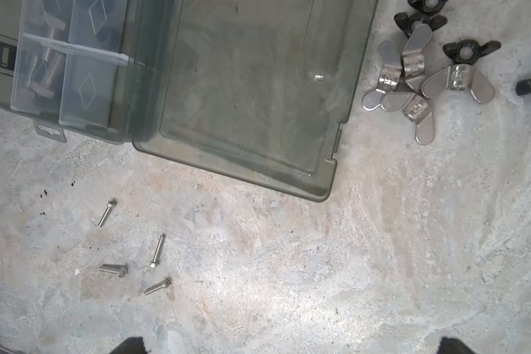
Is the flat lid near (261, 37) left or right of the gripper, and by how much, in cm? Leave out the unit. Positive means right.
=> -2.5
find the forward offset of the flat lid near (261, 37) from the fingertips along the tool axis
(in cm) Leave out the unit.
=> 26.4
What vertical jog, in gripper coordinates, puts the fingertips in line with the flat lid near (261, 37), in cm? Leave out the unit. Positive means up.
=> 7.4
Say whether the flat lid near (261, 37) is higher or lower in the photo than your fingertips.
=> higher
